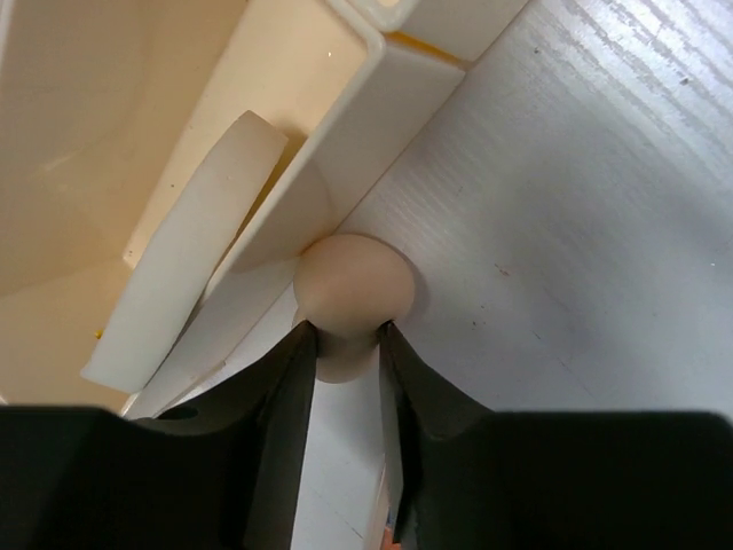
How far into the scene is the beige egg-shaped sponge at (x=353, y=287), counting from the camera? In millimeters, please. 136
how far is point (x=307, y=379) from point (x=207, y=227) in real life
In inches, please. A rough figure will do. 2
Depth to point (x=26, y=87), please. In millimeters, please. 110
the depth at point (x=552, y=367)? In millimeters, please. 148
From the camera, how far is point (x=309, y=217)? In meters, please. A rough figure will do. 0.12
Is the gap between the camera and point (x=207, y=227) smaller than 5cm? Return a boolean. false
